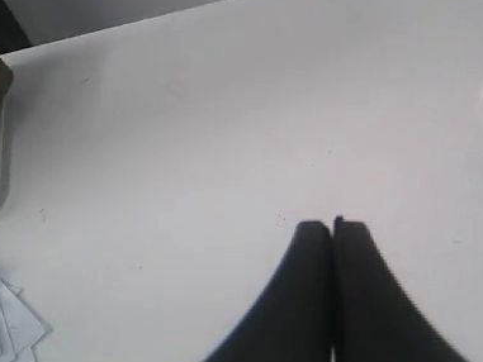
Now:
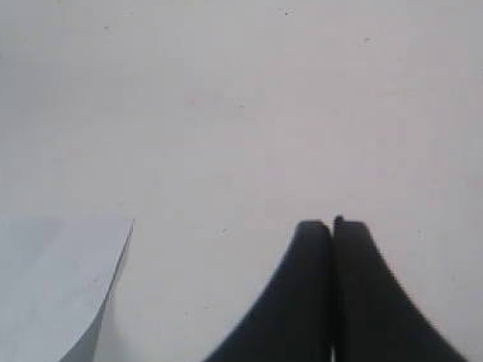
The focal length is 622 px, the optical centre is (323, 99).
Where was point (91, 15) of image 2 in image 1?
[126, 257]
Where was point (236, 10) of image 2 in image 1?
[243, 225]
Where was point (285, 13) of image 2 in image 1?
[283, 219]
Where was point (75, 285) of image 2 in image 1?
out of view
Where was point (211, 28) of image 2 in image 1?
[225, 248]
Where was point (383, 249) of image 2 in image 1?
out of view
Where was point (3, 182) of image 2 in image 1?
out of view
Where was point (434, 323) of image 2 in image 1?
out of view
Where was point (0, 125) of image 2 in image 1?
out of view
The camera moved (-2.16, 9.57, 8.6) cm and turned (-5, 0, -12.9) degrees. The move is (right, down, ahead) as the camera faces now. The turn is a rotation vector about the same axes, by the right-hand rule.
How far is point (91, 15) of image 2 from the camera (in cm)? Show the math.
In image 1: (126, 257)
Lens distortion: small
Corrected for the turn = (126, 257) rotated by (5, 0, 12.9) degrees = (105, 154)
Shift in y = 154 - 15 = 139 px
Pixels from centre = 154 - 99 = 55 px
Depth = (focal length × move down - pixels from centre × move ahead) / shift = (622 × 9.57 - 55 × 8.6) / 139 = (5952.54 - 473) / 139 = 5479.54 / 139 = 39.4 cm
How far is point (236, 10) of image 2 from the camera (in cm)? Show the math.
In image 1: (243, 225)
Lens distortion: small
Corrected for the turn = (243, 225) rotated by (5, 0, 12.9) degrees = (224, 149)
Shift in y = 149 - 10 = 139 px
Pixels from centre = 149 - 99 = 50 px
Depth = (focal length × move down - pixels from centre × move ahead) / shift = (622 × 9.57 - 50 × 8.6) / 139 = (5952.54 - 430) / 139 = 5522.54 / 139 = 39.7 cm
